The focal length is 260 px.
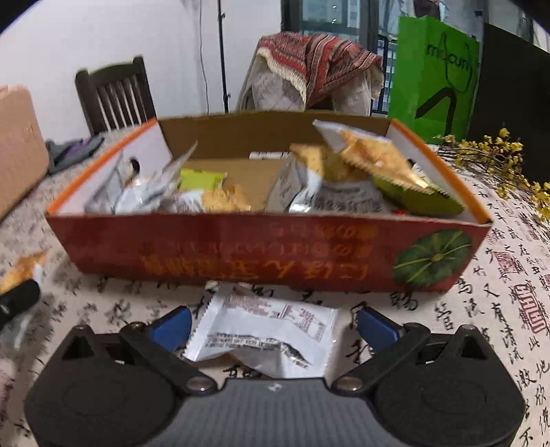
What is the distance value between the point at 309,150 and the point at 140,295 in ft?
0.55

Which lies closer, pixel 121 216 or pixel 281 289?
pixel 121 216

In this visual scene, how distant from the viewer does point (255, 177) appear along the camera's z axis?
0.976 ft

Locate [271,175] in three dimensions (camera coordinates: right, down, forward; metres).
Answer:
(-0.005, -0.087, 0.300)

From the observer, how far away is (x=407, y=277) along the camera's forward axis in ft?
0.52

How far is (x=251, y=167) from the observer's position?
0.32m

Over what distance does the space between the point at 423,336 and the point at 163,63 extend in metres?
1.54

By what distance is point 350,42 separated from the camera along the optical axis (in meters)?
0.79

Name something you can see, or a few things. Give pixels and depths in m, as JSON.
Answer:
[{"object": "loose white packet", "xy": [265, 335], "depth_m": 0.128}, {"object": "box", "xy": [268, 254], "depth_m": 0.149}]

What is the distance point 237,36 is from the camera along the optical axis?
1.20 metres

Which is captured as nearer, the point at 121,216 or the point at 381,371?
the point at 381,371

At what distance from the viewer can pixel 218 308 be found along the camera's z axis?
155 mm

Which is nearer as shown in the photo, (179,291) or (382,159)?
(382,159)

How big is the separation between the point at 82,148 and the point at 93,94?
333 mm

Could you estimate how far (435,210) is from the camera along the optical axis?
155 mm

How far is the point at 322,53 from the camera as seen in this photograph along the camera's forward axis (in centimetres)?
77.1

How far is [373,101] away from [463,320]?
1203 mm

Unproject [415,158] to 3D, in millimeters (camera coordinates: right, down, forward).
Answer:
(147, -95, 230)
